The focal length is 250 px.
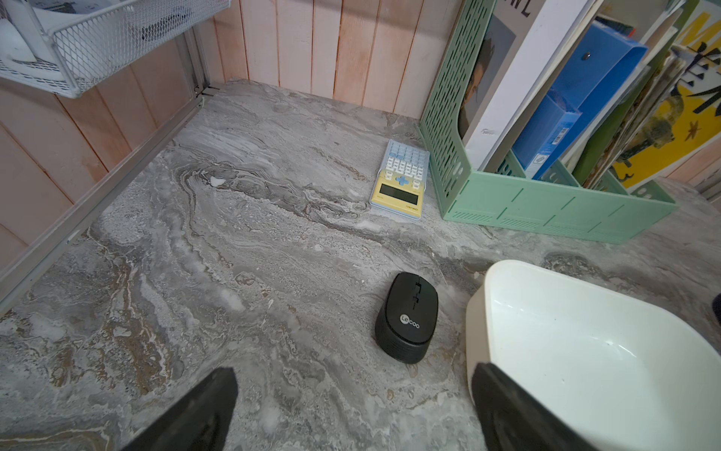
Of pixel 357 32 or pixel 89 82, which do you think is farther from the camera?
pixel 357 32

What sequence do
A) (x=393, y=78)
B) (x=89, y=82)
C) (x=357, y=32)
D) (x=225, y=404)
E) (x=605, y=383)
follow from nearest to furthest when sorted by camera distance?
(x=225, y=404)
(x=89, y=82)
(x=605, y=383)
(x=357, y=32)
(x=393, y=78)

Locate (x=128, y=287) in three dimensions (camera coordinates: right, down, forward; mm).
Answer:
(-229, 54, 257)

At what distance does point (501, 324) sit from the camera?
29.2 cm

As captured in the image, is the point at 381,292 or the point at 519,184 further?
the point at 519,184

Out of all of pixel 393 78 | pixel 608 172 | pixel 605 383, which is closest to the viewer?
pixel 605 383

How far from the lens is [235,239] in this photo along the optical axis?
0.309 metres

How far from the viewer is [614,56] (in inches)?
10.09

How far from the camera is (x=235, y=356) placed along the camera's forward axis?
0.235m

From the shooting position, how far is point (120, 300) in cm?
24.8

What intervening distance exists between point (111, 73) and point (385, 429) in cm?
40.6

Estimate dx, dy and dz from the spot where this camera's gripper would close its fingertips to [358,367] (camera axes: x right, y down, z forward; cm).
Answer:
(0.5, 7.4, 15.1)

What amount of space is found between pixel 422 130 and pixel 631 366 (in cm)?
44.8

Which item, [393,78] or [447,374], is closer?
[447,374]

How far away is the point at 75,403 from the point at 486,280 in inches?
14.41

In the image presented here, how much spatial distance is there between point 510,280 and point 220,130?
1.553ft

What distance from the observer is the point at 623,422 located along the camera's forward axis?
25.1 cm

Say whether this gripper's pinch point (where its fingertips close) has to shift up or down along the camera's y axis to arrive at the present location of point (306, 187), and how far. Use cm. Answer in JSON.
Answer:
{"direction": "up", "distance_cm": 11.1}

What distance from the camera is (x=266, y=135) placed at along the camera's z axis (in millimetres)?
440

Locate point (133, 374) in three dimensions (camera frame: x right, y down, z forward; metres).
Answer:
(-0.189, 0.115, 0.216)

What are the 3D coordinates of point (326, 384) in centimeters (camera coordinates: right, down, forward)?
(-2.5, 13.3, 23.4)

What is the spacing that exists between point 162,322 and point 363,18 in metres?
0.527

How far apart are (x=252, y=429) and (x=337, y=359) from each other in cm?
8.5

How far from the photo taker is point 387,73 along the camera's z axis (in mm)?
507

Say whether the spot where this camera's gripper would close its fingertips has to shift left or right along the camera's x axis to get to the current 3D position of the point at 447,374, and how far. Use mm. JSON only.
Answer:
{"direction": "right", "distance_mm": 94}

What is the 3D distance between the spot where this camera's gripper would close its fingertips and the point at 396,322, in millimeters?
163

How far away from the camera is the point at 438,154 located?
43.1 centimetres
